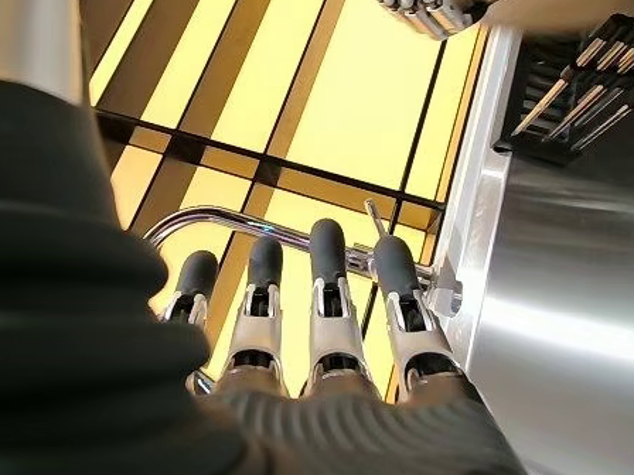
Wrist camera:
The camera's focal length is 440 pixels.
Would you say the surface at <435, 184> sits under 60 in away from the camera? Reply YES or NO.

YES

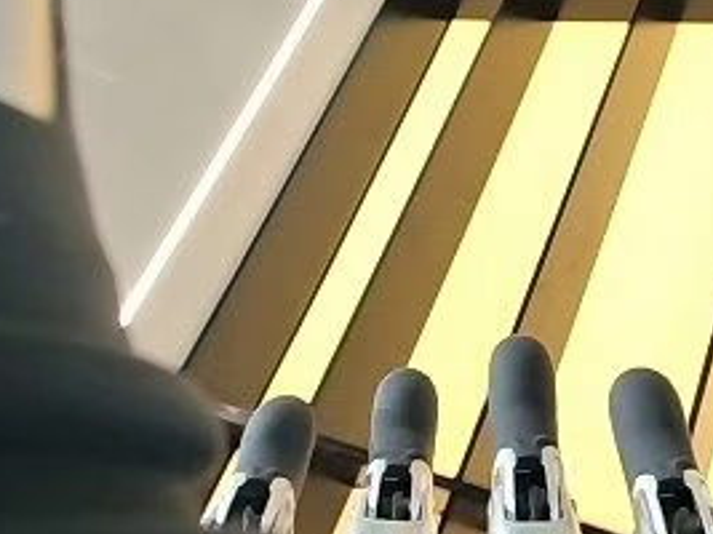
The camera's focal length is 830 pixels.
Would you say the surface at <252, 209> sits under 50 in away from the camera? Reply YES or NO.

YES

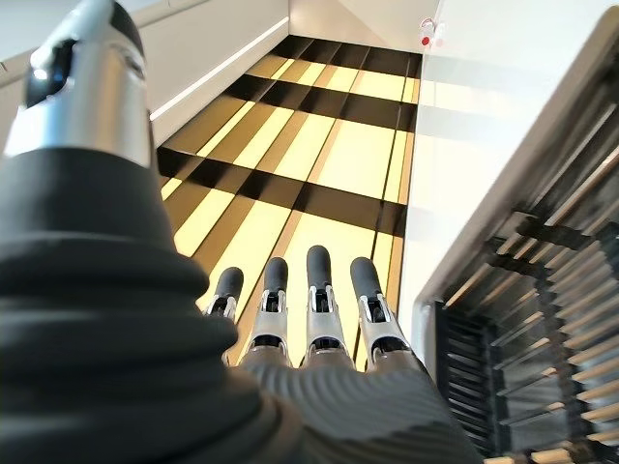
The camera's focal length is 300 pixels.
Would you say the surface at <577, 222> sits under 27 in away from the camera? Reply YES or NO.

YES

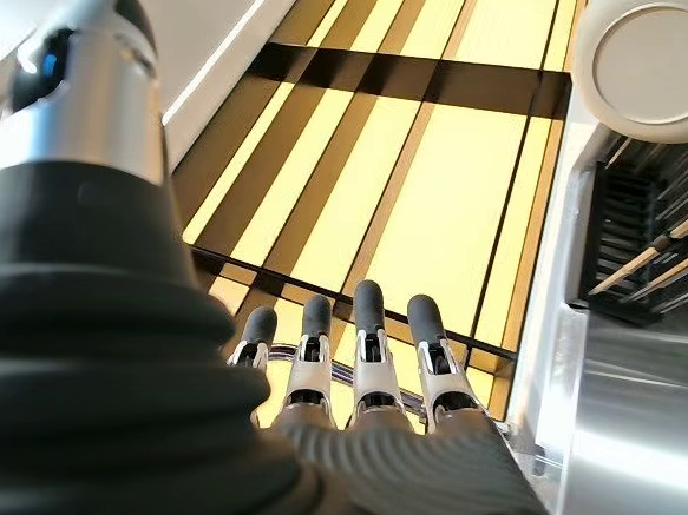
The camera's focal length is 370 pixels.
Would you say the surface at <197, 139> sits under 40 in away from the camera? Reply YES or NO.

YES

